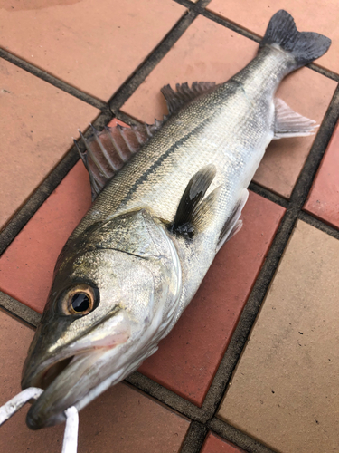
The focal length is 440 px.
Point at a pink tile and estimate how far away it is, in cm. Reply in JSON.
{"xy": [218, 67], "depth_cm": 36.7}
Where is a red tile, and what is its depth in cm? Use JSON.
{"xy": [214, 308], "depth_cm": 29.8}
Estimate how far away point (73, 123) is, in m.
0.332
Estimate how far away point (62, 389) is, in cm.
20.3
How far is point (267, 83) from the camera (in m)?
0.343
